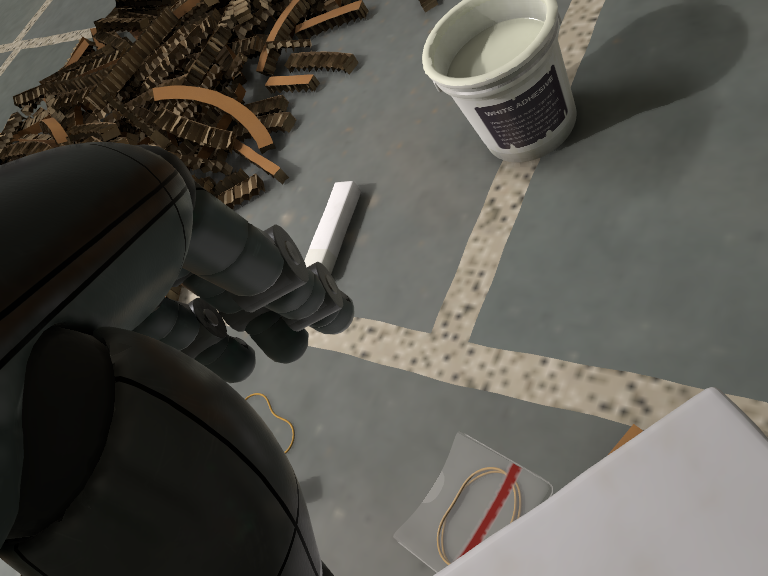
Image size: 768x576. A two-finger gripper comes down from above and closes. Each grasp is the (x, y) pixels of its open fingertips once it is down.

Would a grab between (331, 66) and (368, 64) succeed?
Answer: No

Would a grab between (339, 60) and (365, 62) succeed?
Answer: No

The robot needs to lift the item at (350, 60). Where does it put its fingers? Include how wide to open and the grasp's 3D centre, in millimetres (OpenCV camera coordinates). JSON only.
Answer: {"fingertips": [[343, 83], [355, 48]], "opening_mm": 69, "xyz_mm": [-48, -310, 959]}

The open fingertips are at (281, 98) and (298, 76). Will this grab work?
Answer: Yes

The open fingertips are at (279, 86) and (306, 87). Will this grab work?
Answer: No

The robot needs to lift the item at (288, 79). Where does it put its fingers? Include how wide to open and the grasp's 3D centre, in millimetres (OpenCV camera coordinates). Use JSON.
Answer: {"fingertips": [[283, 102], [301, 72]], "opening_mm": 59, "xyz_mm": [-133, -292, 1001]}

